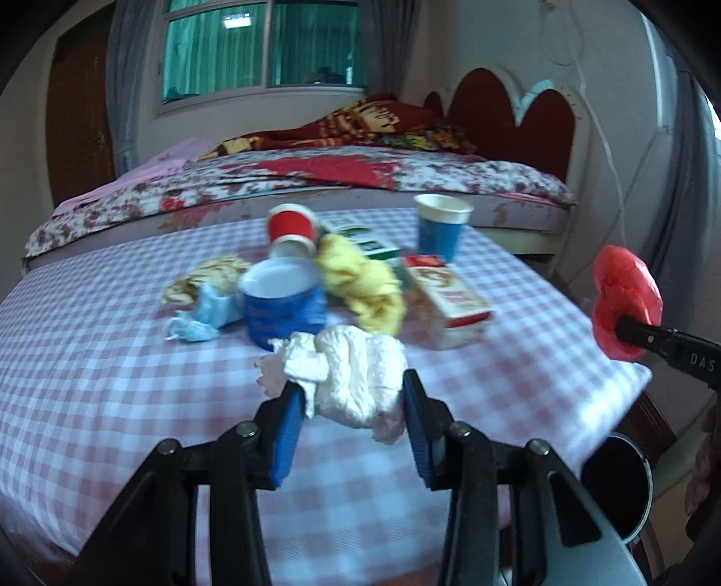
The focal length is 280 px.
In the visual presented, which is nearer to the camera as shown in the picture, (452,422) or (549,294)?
(452,422)

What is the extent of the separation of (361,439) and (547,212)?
38.91 inches

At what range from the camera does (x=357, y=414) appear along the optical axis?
95mm

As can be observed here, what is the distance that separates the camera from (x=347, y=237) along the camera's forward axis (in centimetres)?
32.1

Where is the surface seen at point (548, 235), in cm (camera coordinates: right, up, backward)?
(74.7, 27.0, -82.4)

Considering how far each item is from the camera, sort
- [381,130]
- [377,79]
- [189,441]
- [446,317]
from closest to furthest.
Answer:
[189,441]
[446,317]
[381,130]
[377,79]

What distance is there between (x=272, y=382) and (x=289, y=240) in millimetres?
208

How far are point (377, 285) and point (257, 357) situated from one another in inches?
4.72

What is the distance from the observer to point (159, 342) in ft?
0.72

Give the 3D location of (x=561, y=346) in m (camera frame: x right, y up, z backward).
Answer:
(0.213, -0.040, -0.218)

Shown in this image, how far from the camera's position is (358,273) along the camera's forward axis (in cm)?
24.1

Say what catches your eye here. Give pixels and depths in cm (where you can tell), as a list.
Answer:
- white tissue wad (356, 374): 10.2 cm
- dark bin (618, 478)

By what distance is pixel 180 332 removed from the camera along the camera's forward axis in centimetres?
21.1

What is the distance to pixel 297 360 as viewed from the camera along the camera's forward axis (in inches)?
4.20

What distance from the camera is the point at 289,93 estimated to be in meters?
1.46

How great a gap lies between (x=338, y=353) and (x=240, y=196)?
532mm

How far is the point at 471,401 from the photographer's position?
0.18m

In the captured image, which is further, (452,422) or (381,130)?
(381,130)
